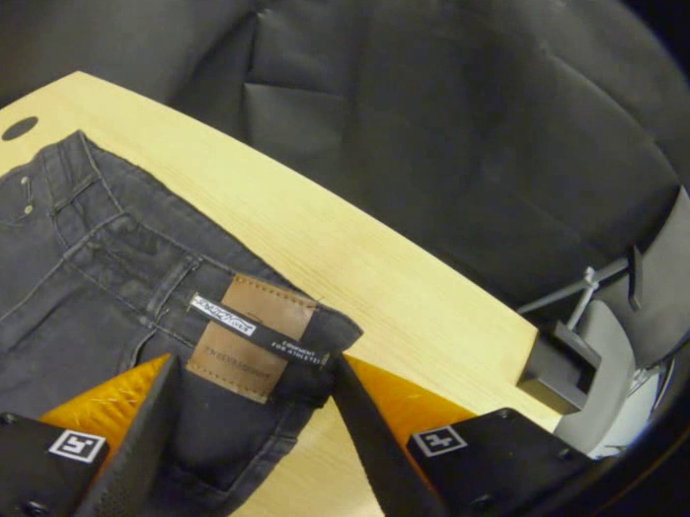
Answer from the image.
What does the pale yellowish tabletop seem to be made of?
Wood or wood laminate
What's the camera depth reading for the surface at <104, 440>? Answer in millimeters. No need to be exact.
53 millimeters.
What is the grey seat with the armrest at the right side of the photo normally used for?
Sitting on
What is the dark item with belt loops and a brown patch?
A pair of jeans
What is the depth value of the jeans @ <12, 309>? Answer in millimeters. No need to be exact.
102 millimeters.
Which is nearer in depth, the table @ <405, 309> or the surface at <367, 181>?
The table @ <405, 309>.
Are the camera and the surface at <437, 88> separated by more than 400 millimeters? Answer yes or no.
Yes.
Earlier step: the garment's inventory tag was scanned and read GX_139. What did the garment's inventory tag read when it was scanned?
The inventory tag read GX_139.
